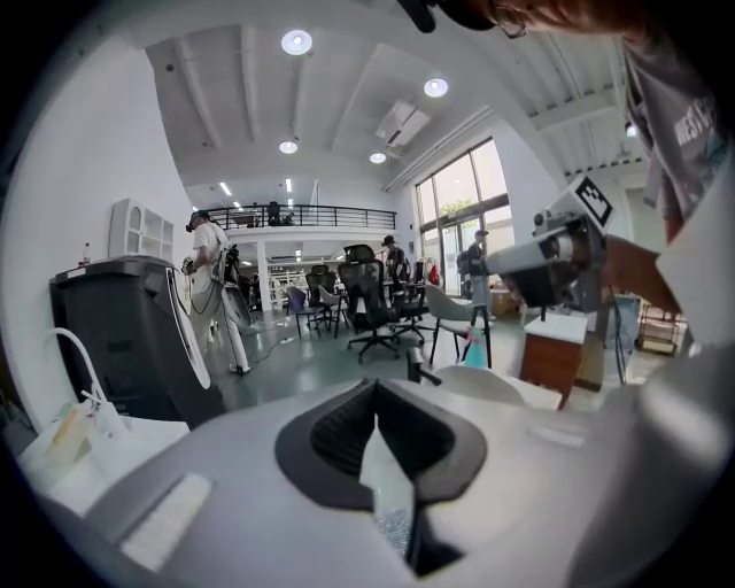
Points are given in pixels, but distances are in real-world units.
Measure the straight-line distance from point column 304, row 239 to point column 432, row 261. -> 430 cm
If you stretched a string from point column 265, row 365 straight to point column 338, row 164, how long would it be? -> 700 cm
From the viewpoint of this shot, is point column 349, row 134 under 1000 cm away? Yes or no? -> Yes
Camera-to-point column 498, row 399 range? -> 42 cm
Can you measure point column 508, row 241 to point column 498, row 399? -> 443 cm
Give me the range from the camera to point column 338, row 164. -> 565 cm
